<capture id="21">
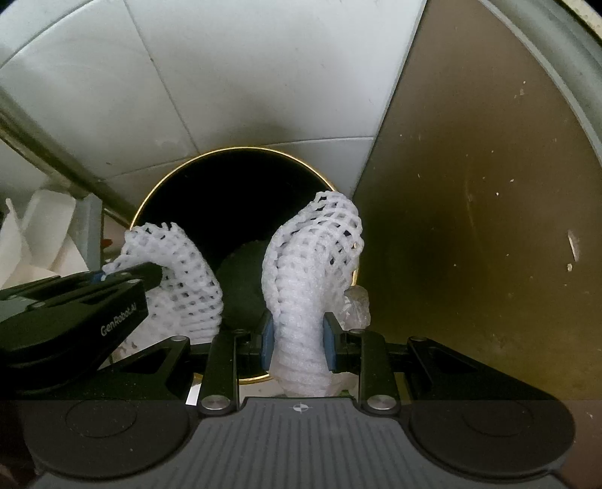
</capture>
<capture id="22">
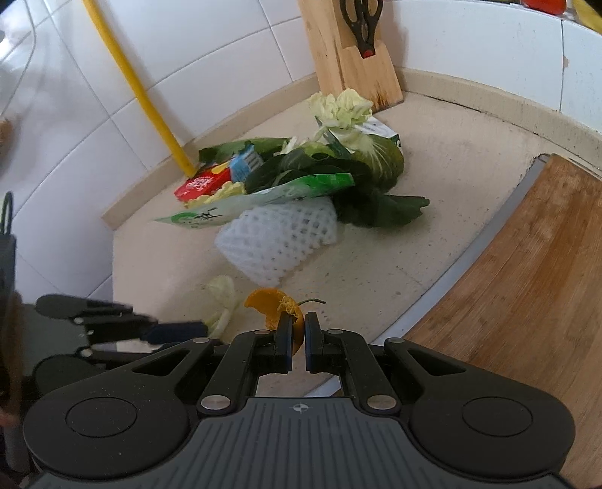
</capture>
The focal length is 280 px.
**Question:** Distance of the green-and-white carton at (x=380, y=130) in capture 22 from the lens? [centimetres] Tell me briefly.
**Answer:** Maybe 25.5 cm.

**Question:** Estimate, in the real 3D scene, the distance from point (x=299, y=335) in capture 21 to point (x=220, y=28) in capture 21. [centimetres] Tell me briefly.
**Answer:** Close to 21.2 cm.

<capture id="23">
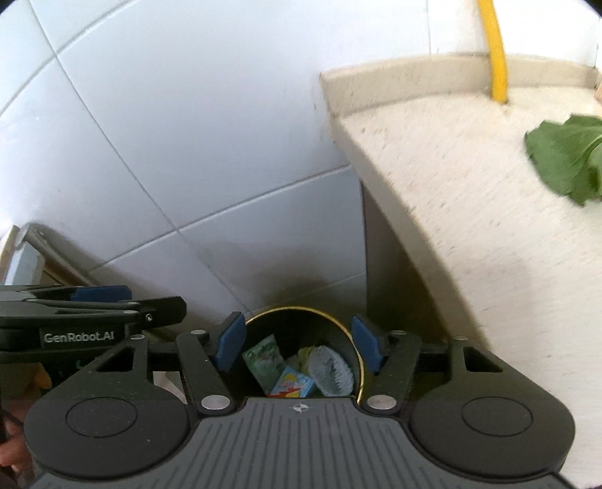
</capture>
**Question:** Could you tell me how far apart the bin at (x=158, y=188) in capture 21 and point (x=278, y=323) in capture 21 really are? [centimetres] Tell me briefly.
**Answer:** ~20.5 cm

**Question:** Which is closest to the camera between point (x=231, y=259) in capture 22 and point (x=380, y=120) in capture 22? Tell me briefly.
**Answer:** Point (x=231, y=259) in capture 22, by the look of it.

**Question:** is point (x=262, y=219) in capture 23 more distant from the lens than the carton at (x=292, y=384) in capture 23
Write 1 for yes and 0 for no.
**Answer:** 0

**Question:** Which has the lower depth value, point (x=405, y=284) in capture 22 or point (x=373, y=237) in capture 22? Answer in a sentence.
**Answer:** It looks like point (x=405, y=284) in capture 22 is nearer.

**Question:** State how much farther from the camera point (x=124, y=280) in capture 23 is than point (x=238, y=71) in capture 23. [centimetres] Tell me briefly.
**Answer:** 15.3 cm.

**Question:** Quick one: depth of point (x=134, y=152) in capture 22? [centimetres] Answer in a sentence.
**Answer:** Its depth is about 40.9 cm.

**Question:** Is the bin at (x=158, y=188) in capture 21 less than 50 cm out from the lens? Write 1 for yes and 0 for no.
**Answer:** 1

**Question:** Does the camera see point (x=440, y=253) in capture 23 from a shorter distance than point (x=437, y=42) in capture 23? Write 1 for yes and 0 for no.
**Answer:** 1

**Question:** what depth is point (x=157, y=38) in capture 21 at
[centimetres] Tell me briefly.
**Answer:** Somewhere near 14.4 cm.

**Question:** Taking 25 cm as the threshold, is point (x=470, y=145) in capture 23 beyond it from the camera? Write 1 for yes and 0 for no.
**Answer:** 0

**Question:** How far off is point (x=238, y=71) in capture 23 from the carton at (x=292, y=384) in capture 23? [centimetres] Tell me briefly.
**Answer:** Roughly 49.3 cm.

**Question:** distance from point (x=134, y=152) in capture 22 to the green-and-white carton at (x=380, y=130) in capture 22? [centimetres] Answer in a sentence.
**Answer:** It comes to 40.4 cm.

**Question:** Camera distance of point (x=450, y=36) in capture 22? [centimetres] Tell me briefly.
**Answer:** 26.1 cm.

